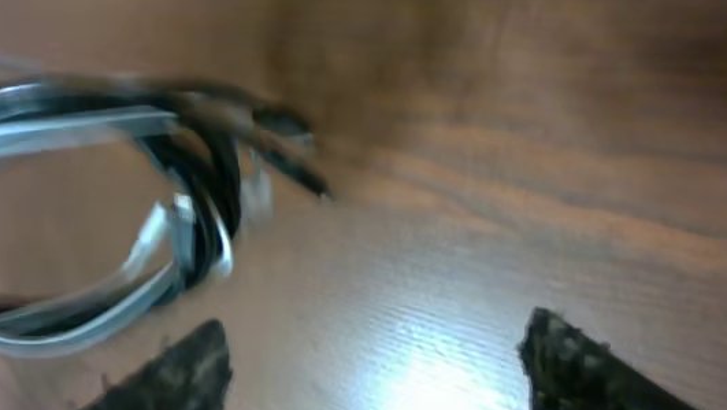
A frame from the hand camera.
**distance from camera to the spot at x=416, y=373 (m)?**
0.239 m

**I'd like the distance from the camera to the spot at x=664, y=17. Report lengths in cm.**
18.5 cm

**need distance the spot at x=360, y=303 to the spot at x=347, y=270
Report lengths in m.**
0.020 m

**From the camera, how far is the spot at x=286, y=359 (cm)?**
28.0 cm

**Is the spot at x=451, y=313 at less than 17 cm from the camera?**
No

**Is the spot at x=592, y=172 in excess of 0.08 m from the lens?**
Yes

